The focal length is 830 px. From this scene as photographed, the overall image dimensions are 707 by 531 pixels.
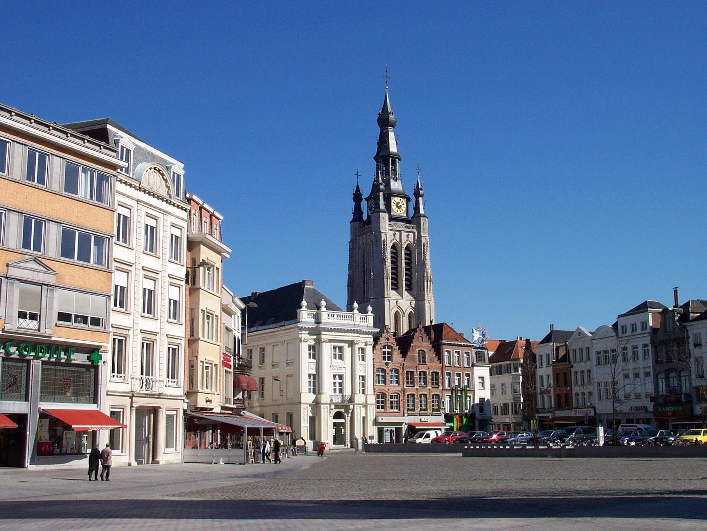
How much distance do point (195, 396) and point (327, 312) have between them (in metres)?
35.8

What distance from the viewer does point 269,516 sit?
639 inches

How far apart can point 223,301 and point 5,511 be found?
35.5m

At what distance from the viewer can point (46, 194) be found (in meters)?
33.1

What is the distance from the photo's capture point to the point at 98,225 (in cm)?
3570

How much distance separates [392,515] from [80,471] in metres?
20.7

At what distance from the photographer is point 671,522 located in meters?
14.5

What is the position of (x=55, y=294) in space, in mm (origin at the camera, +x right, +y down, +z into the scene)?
(-11970, 1183, 33200)

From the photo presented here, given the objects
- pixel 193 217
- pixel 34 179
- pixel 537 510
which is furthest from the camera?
pixel 193 217

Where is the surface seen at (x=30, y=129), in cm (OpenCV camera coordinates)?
(-1262, -530, 3233)

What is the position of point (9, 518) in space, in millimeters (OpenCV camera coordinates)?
(-6595, 4840, 15860)

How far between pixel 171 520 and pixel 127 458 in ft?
78.6

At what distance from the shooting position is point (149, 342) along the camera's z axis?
40.3 m

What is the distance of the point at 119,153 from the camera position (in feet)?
130

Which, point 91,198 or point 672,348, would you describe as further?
point 672,348

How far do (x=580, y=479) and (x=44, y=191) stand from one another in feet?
75.4

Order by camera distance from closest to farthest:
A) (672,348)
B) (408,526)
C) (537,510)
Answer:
(408,526), (537,510), (672,348)

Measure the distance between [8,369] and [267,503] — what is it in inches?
652

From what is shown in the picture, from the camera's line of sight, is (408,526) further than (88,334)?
No

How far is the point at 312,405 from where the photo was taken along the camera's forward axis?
77389 millimetres

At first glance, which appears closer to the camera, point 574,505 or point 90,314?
point 574,505

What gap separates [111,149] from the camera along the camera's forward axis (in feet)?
120

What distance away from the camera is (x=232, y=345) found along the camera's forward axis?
57.7 meters
